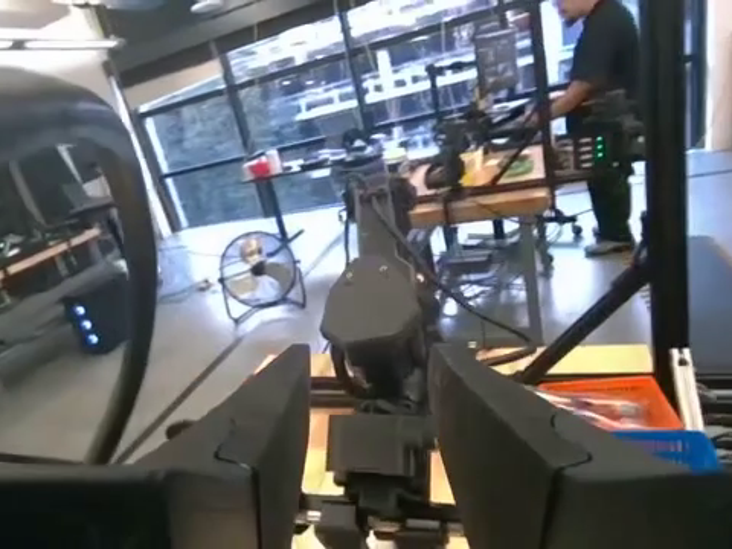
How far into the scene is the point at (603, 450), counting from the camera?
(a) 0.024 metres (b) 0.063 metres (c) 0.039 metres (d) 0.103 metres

(b) 0.063 metres

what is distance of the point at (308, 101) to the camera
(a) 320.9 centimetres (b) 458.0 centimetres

(b) 458.0 centimetres

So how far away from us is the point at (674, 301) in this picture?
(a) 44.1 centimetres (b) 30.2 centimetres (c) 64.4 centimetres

(c) 64.4 centimetres

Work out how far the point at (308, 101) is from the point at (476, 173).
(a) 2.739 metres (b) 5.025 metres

(a) 2.739 metres

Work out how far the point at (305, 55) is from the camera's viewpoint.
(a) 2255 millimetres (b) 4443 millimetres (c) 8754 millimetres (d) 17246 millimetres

(b) 4443 millimetres

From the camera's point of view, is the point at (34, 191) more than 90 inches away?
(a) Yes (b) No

(a) Yes

